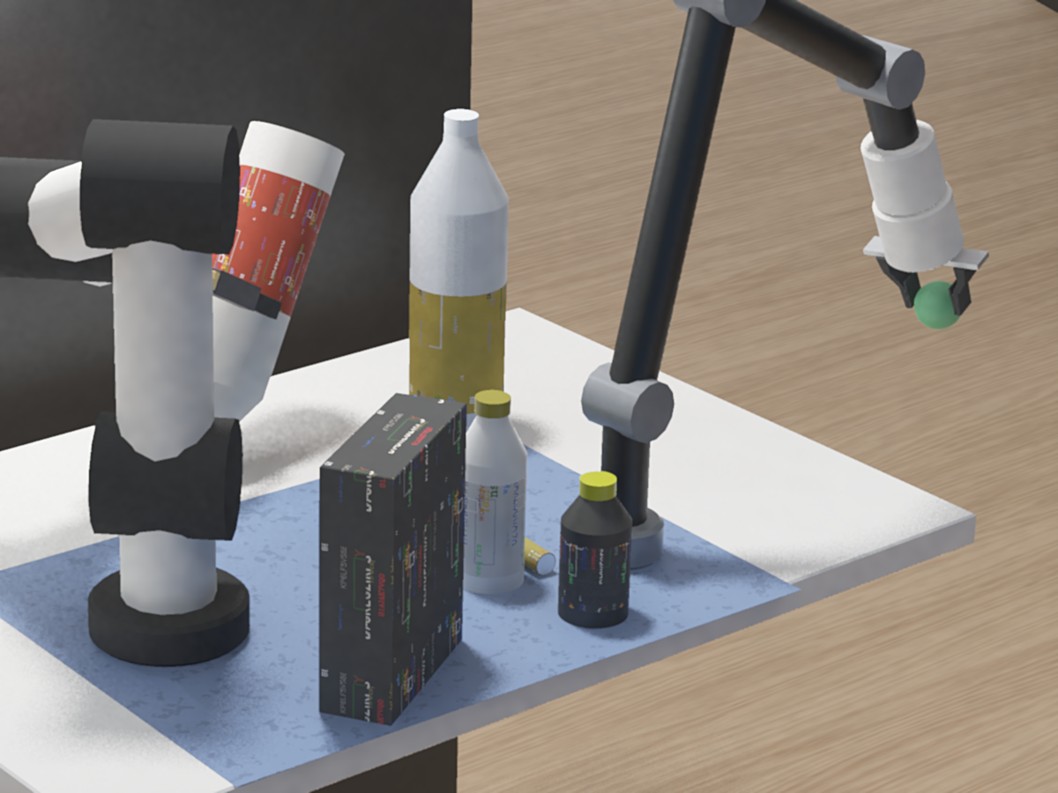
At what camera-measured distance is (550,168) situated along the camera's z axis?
6.675 metres

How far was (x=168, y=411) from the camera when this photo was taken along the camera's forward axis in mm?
2521

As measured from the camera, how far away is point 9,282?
3.030 metres

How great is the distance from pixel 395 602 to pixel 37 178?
47.6cm

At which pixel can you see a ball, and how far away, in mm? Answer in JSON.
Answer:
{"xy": [935, 306], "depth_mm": 2997}

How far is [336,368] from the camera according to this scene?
3166 mm

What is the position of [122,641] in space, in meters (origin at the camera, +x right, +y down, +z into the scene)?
(-0.321, 0.193, 2.575)

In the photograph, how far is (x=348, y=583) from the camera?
8.087 ft

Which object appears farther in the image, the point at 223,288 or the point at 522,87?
the point at 522,87

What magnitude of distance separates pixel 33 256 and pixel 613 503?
0.509 metres

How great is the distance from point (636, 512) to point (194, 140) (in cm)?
54.3

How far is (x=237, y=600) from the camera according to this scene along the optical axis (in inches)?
102.91

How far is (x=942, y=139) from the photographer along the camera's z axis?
6.920m

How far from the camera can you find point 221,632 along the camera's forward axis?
2585mm

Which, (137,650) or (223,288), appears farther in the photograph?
(223,288)

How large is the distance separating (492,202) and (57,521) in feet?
1.561

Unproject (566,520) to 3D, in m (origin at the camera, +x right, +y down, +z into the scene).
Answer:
(0.030, 0.100, 2.645)

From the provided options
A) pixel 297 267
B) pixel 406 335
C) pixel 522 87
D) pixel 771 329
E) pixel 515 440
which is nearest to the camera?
pixel 515 440
